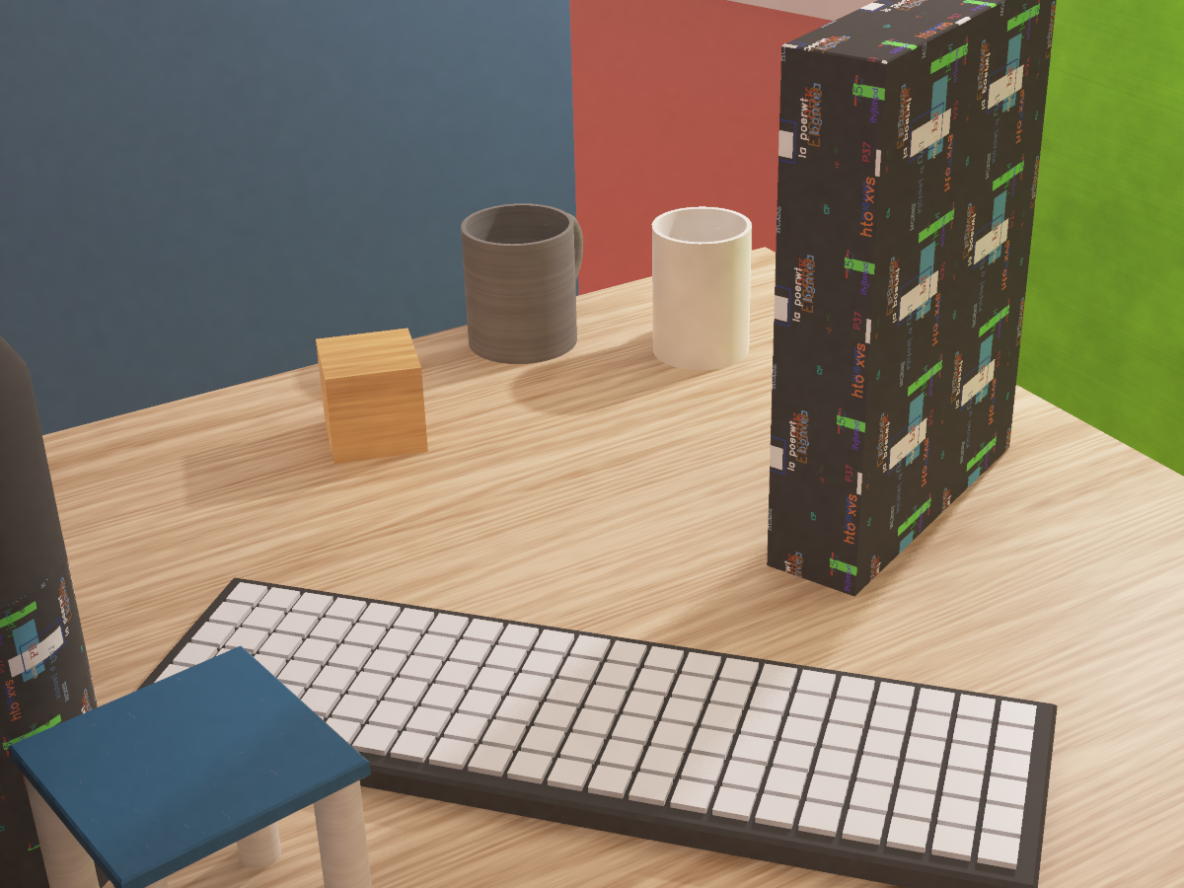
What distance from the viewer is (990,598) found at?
0.922 metres

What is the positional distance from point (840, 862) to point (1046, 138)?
87.4 cm

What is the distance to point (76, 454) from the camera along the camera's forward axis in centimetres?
108.8

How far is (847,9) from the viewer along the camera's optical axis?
488.4 centimetres

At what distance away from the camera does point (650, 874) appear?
745mm

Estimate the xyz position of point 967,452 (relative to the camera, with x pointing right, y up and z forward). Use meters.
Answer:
(0.218, -0.005, 1.006)

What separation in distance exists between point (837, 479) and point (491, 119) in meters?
0.757

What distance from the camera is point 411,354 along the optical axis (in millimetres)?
1067

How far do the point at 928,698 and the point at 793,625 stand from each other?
0.341 feet

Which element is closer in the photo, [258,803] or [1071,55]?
[258,803]

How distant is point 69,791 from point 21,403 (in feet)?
0.480

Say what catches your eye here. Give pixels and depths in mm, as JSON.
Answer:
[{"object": "cube", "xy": [372, 396], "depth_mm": 1053}, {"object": "mug", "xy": [701, 287], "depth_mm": 1140}]

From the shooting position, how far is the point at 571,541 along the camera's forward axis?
983 millimetres

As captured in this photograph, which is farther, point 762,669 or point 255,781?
point 762,669

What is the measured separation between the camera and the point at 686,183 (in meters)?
3.808

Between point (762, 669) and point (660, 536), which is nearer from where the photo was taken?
point (762, 669)

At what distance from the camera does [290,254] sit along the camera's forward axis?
1.509 meters

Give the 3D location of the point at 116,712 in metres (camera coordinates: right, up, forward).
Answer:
(-0.188, -0.107, 0.686)
